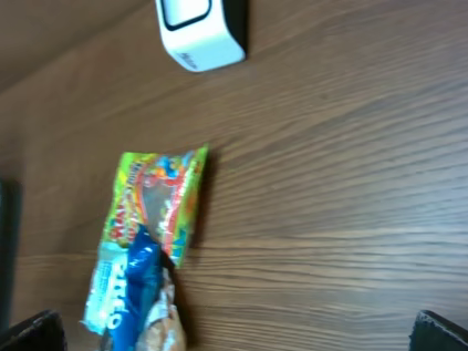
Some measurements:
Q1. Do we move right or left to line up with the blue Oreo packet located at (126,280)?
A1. left

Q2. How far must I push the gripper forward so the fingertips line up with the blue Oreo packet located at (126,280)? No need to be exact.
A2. approximately 26 centimetres

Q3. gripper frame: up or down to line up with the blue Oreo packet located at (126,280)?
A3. down

